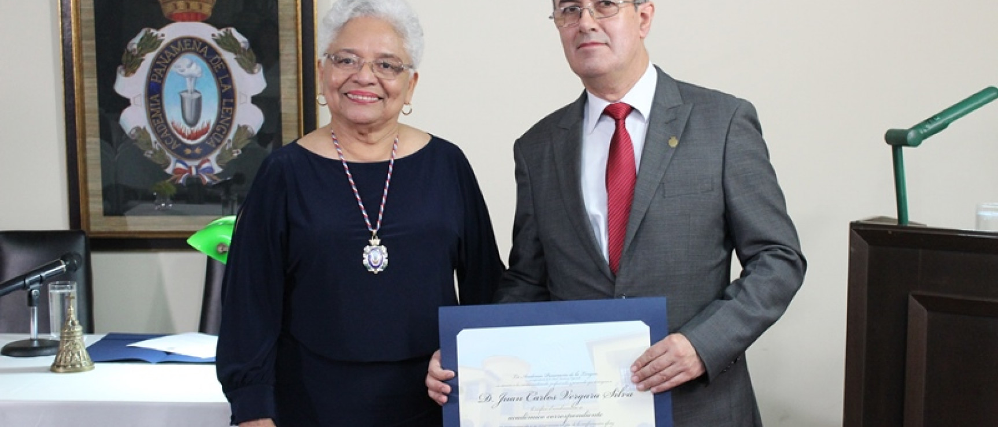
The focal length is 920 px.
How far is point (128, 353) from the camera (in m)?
2.73
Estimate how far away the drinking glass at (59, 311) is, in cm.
270.9
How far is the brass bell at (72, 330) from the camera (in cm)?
254.9
